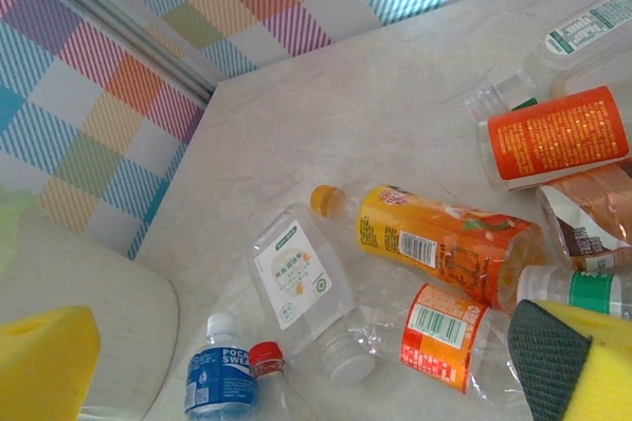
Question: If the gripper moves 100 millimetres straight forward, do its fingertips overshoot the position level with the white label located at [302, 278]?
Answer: No.

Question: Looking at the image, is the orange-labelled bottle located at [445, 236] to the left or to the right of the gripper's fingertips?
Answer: right

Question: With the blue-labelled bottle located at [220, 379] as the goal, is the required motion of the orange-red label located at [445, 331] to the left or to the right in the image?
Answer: left

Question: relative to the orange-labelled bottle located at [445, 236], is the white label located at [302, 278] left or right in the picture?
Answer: left

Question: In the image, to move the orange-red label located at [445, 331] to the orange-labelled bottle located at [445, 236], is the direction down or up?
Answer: up

